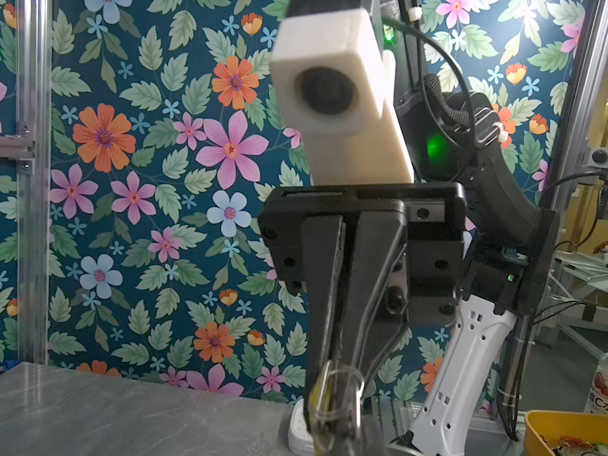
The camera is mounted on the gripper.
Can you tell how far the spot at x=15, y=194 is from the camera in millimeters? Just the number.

774

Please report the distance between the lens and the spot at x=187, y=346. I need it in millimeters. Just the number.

811

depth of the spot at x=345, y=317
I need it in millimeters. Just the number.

136

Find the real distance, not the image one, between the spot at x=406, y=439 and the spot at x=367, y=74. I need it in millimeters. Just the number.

442

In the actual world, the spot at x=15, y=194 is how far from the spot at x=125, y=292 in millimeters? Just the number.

258

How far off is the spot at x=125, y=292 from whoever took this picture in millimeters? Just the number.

812

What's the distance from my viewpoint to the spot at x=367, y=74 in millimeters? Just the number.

115

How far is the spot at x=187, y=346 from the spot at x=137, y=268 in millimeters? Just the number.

186

